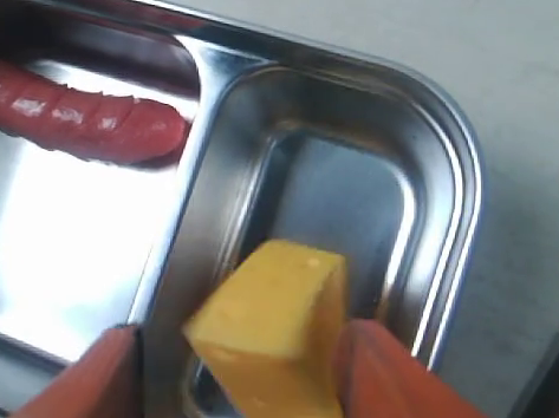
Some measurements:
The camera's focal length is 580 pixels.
How far is the yellow-orange cheese from where the fingertips are in cm? Answer in a sentence.
Answer: The separation between the fingertips and the yellow-orange cheese measures 3.7 centimeters.
